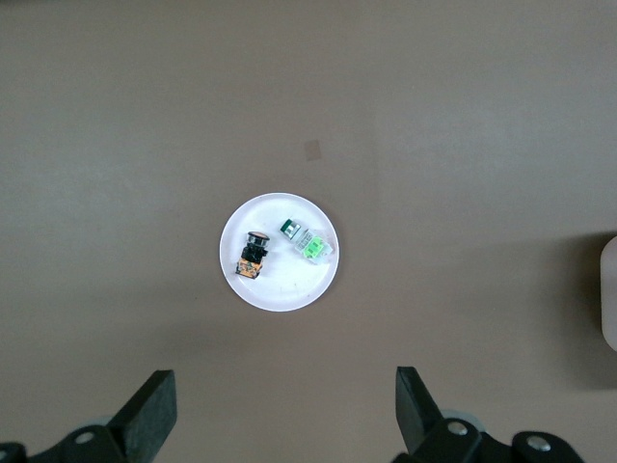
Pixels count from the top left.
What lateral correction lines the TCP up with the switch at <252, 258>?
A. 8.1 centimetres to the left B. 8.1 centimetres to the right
A
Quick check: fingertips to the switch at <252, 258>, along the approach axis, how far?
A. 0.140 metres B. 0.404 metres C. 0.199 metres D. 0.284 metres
B
